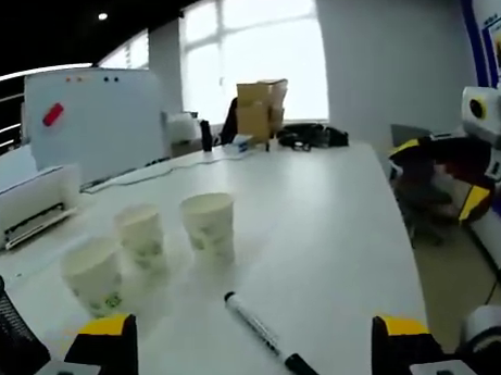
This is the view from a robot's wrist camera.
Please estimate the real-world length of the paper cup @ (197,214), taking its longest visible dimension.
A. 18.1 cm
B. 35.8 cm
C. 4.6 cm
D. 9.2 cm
D
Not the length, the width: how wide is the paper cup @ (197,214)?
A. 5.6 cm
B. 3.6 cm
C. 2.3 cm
A
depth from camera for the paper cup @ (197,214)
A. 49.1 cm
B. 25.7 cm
B
